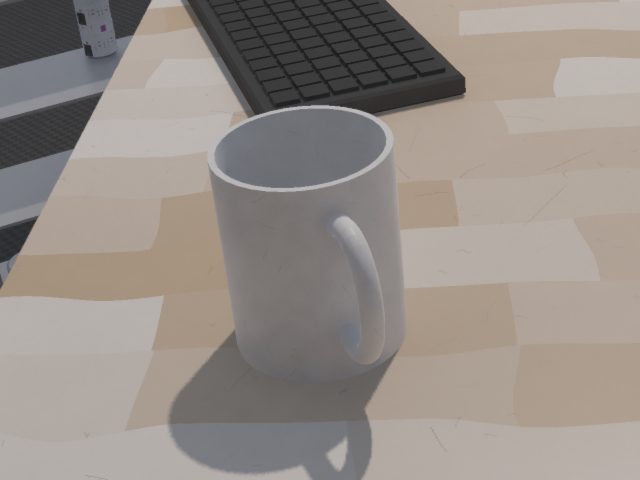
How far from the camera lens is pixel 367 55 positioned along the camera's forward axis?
2.660 ft

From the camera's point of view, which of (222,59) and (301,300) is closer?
(301,300)

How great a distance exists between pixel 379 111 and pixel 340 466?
1.066ft

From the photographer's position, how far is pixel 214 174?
1.675 feet

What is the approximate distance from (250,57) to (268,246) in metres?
0.338

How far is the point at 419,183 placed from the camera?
68.4 centimetres

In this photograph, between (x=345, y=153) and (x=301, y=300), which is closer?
(x=301, y=300)

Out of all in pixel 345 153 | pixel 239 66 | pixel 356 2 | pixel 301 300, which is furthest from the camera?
pixel 356 2

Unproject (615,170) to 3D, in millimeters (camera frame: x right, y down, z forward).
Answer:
(162, -38, 675)

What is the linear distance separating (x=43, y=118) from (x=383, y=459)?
2.229m

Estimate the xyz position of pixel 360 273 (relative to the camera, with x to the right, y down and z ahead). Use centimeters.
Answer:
(1.6, 1.3, 47.7)

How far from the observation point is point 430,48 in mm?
810

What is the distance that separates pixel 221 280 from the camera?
2.028ft

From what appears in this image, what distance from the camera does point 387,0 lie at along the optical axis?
0.934 m

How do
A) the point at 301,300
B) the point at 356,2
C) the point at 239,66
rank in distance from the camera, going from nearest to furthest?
1. the point at 301,300
2. the point at 239,66
3. the point at 356,2

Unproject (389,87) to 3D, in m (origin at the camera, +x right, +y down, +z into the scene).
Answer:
(0.043, -0.095, 0.764)

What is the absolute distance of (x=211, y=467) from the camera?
0.498 meters

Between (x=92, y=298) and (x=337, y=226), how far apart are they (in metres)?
0.179

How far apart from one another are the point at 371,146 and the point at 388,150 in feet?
0.118

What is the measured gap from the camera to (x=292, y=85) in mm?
781

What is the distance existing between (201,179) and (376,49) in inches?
6.67

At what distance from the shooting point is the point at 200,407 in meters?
0.532
